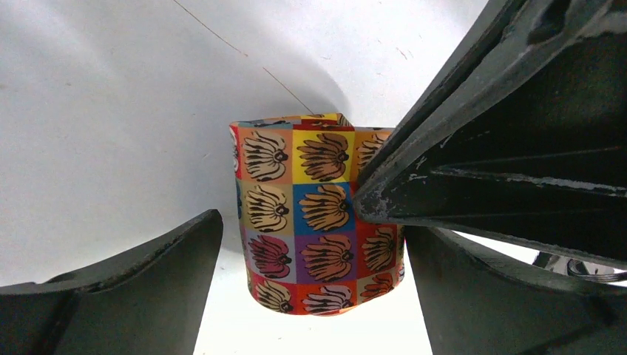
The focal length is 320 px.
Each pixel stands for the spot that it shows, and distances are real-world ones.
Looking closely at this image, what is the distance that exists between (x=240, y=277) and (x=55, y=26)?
0.440 ft

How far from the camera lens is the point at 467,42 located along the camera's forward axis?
9.3 centimetres

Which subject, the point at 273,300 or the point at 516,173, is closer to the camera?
the point at 516,173

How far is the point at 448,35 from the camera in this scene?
20.8 centimetres

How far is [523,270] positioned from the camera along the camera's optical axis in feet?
0.26

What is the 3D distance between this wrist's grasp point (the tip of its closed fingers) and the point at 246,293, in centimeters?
6.0

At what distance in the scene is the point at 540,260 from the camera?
0.29 meters

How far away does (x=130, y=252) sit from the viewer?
0.09m

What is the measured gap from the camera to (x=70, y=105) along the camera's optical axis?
12.5 cm

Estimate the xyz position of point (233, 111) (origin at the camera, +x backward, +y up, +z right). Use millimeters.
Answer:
(-154, 33, -40)

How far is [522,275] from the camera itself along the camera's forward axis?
0.238 ft

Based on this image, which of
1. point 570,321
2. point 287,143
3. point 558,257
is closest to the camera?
point 570,321

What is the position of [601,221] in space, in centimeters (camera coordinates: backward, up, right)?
(-7.9, -1.1, 7.2)

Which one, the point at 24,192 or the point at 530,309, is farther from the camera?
the point at 24,192

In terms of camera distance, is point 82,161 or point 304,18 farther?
point 304,18

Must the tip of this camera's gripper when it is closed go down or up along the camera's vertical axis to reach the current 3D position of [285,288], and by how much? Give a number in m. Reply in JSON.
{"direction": "down", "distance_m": 0.025}

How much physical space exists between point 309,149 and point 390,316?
161 millimetres

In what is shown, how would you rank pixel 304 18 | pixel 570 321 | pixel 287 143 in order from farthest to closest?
1. pixel 304 18
2. pixel 287 143
3. pixel 570 321

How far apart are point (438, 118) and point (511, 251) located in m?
0.25

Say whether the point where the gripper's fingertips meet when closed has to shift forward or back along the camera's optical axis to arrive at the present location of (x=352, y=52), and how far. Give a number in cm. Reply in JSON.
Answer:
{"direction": "forward", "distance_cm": 2.9}

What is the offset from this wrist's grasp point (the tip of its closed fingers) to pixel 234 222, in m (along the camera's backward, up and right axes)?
(-0.013, -0.005, -0.039)

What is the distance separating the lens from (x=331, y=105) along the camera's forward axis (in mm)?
178

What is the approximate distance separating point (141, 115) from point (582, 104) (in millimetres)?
150

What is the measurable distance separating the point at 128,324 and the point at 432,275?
0.09 metres

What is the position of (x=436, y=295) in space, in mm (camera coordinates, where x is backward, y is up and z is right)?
(-109, -40, 42)

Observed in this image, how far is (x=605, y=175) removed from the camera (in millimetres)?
71

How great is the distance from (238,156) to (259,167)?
0.042 ft
